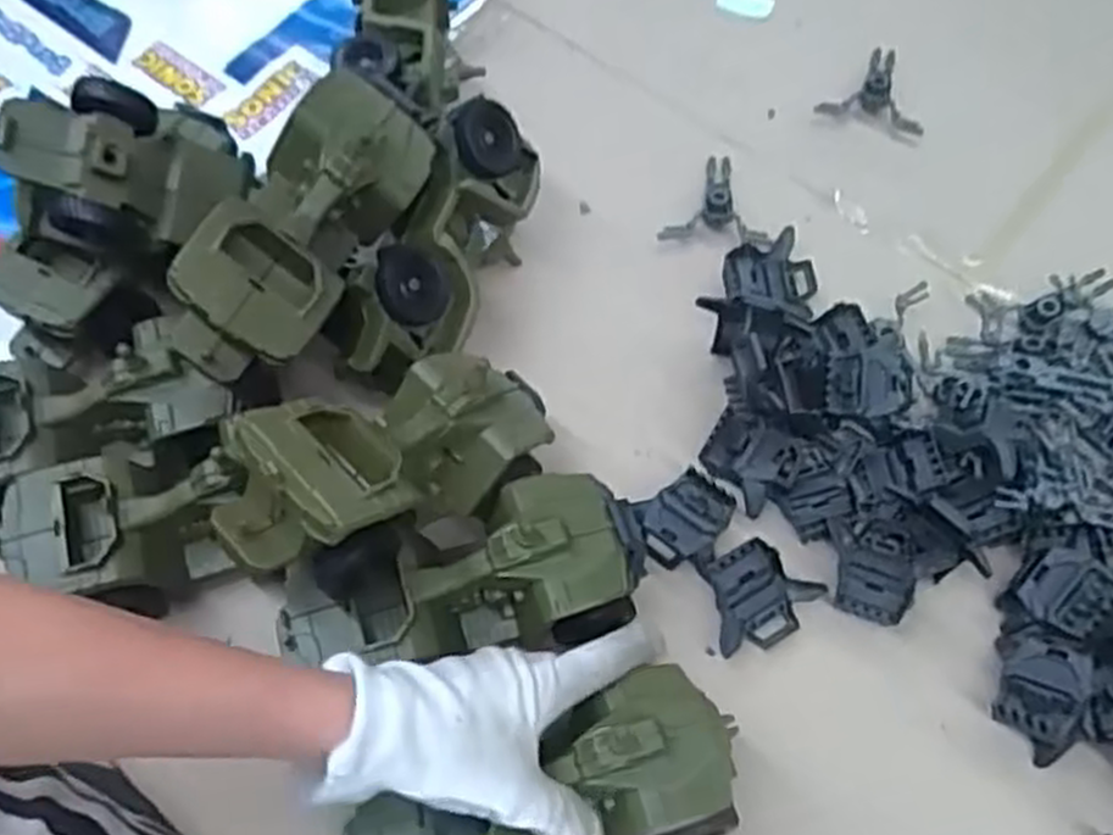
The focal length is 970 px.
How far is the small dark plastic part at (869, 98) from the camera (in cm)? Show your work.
Opposite edges: (814, 107), (922, 136)
Real size ≈ 7.9 cm
Size in the image = √((922 - 814)² + (136 - 107)²) = 112 px
Distance = focal length · real size / size in the image = 970 · 7.9 / 112 = 68.4 cm
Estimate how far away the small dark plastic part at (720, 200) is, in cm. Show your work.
Opposite edges: (657, 237), (769, 238)
Real size ≈ 7.6 cm
Size in the image = √((769 - 657)² + (238 - 237)²) = 112 px
Distance = focal length · real size / size in the image = 970 · 7.6 / 112 = 65.8 cm
